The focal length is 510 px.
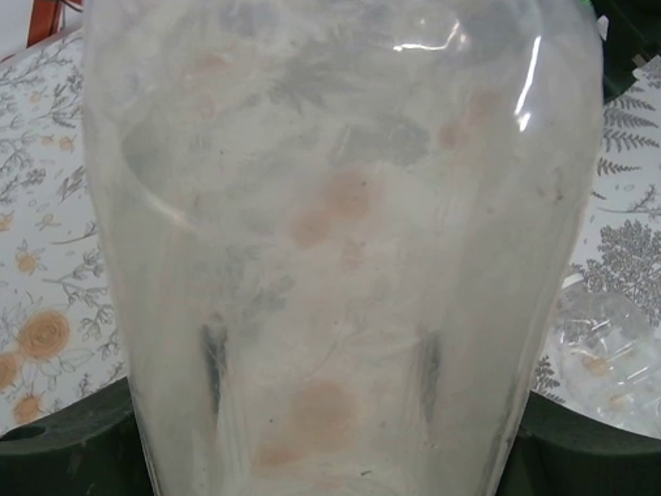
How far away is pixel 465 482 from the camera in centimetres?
9.6

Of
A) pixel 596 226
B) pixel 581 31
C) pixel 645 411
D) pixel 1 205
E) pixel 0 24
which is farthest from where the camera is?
pixel 0 24

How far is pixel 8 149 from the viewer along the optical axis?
0.457 meters

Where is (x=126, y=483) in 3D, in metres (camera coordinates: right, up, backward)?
(-0.031, -0.036, -0.075)

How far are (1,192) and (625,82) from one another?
0.503m

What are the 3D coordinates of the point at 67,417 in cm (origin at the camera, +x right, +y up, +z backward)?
(-4.4, -2.8, -8.2)

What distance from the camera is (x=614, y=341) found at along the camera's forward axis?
14.38 inches

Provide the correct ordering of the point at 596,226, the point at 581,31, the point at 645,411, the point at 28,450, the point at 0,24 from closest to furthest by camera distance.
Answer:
1. the point at 28,450
2. the point at 645,411
3. the point at 581,31
4. the point at 596,226
5. the point at 0,24

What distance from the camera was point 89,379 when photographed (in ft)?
1.200

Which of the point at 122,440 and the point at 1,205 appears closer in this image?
the point at 122,440

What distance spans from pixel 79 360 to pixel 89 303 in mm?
45

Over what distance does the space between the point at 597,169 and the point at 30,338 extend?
470 mm

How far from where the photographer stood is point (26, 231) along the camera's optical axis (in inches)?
16.53

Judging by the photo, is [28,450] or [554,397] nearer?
[28,450]

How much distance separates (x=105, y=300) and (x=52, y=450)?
36.2 cm

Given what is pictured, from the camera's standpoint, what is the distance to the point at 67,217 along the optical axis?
1.391ft

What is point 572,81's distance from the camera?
1.327ft

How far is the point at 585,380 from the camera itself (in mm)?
354

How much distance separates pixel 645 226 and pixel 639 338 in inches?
3.64

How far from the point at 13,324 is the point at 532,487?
0.423 m

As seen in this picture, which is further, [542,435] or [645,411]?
[645,411]

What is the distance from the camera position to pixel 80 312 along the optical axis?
38.8 centimetres

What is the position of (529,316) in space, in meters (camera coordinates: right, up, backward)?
(0.142, -0.049, -0.367)
